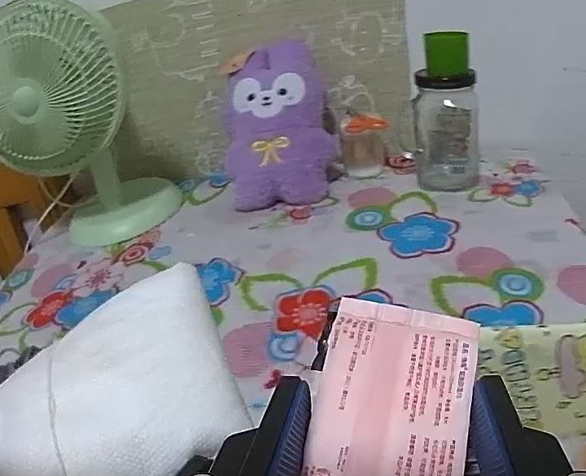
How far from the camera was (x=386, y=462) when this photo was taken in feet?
0.341

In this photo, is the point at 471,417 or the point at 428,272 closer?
the point at 471,417

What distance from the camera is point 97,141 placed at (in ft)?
1.796

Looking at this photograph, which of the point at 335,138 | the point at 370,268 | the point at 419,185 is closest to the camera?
the point at 370,268

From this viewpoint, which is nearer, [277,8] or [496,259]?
[496,259]

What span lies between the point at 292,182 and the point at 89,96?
10.21 inches

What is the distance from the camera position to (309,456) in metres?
0.108

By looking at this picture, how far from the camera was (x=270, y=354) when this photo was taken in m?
0.387

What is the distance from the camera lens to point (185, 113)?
72.2 centimetres

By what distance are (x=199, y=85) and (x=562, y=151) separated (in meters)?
0.550

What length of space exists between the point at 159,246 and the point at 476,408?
0.525 metres

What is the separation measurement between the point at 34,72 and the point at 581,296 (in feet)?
1.906

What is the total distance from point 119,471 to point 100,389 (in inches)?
0.89

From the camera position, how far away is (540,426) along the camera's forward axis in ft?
0.767

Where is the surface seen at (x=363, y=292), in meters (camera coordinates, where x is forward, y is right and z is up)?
(0.434, 0.061, -0.048)

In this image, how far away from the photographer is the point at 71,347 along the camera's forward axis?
5.41 inches

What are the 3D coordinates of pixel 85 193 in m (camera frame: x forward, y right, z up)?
(0.801, -0.355, 0.077)

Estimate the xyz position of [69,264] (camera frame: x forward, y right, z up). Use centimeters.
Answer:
(59.1, -28.5, -3.0)

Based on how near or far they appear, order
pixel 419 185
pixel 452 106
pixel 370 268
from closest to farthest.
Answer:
pixel 370 268, pixel 452 106, pixel 419 185

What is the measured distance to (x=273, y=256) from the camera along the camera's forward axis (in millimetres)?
516

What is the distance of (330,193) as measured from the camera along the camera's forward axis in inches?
24.69

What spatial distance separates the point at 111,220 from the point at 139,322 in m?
0.529

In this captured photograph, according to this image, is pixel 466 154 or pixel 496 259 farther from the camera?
pixel 466 154
